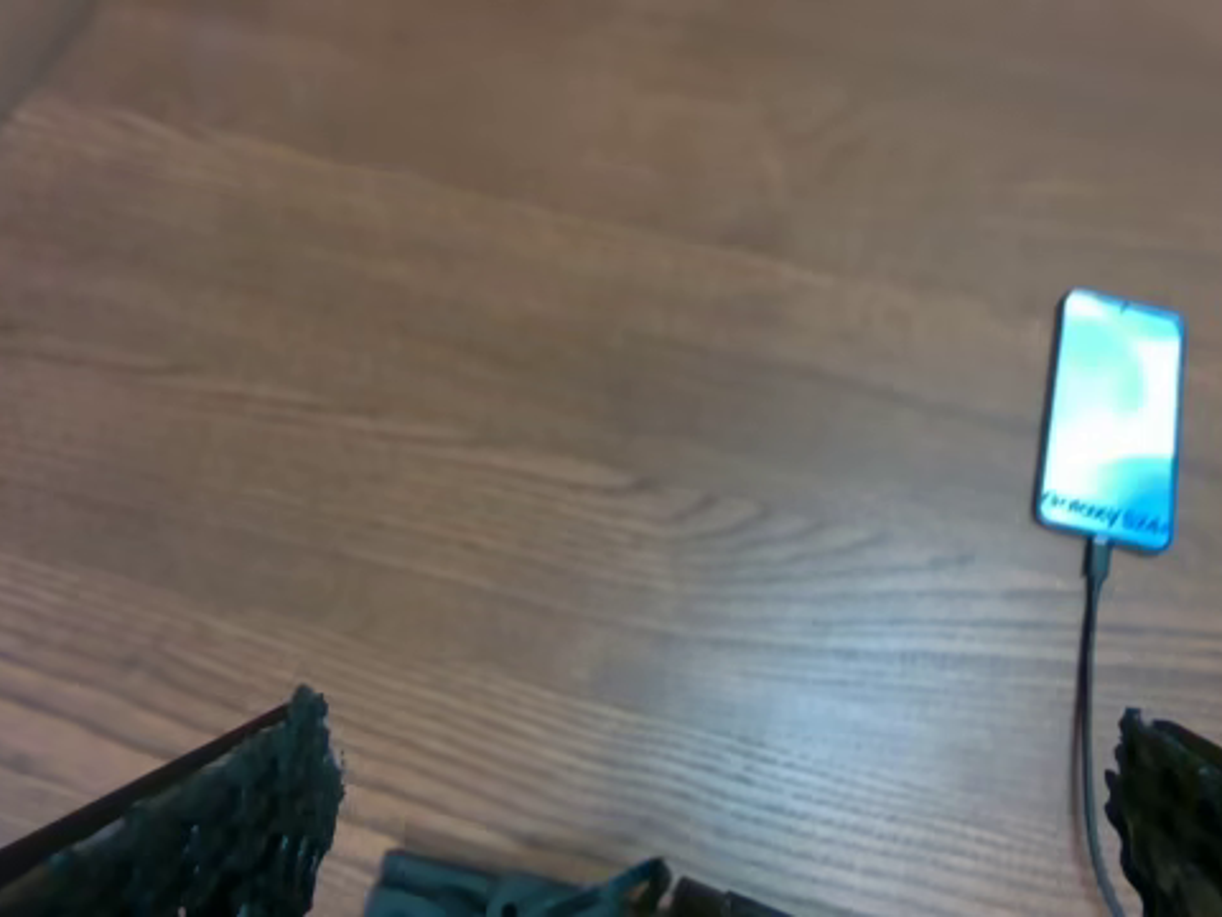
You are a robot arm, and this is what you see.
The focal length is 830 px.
The phone at (1106, 475) is approximately 3.0 inches in width.
The phone at (1106, 475) has a depth from the camera of 18.4 inches.
